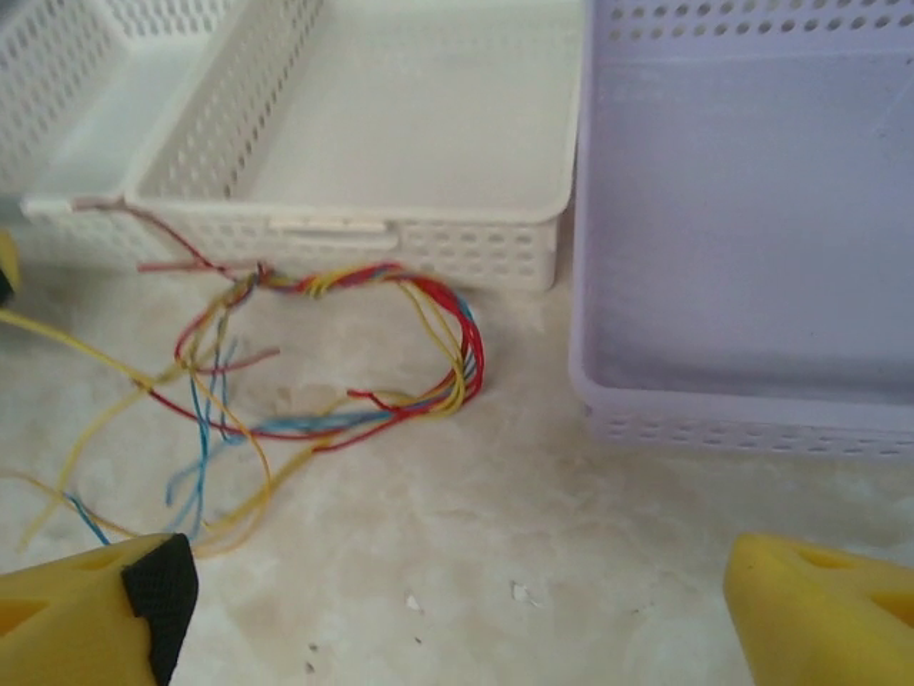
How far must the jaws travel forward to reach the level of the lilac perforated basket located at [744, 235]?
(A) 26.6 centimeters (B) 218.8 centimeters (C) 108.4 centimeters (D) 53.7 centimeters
(A) 26.6 centimeters
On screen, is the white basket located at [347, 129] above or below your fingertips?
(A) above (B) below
(A) above
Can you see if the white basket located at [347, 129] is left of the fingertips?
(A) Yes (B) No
(A) Yes
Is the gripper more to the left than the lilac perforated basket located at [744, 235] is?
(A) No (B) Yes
(B) Yes
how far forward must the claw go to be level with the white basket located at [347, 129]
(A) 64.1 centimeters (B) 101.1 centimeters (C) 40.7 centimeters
(C) 40.7 centimeters
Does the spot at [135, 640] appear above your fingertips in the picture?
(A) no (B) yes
(A) no
